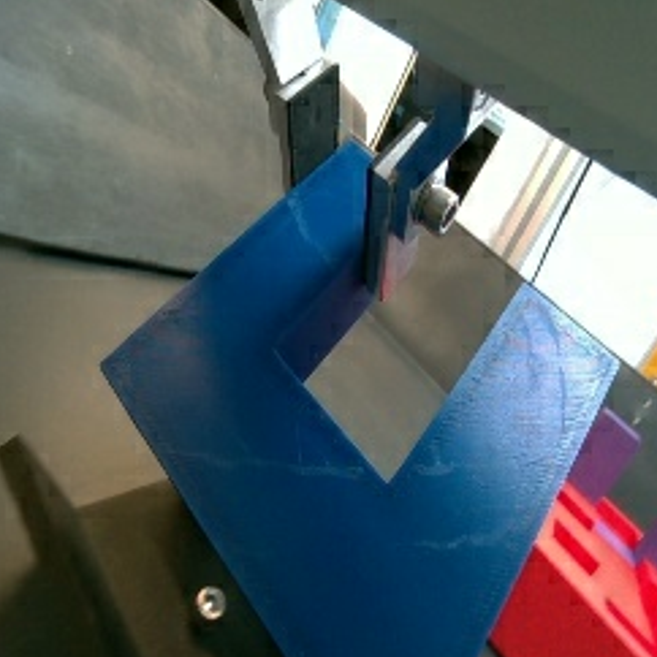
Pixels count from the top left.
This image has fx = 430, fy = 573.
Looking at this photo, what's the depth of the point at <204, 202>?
Approximately 0.361 meters
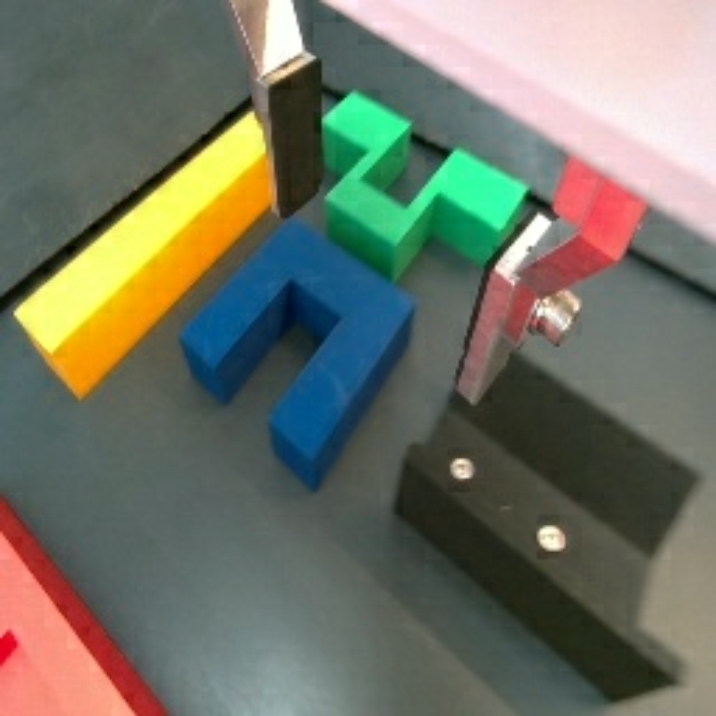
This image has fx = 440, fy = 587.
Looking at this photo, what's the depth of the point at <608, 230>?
Approximately 0.090 meters
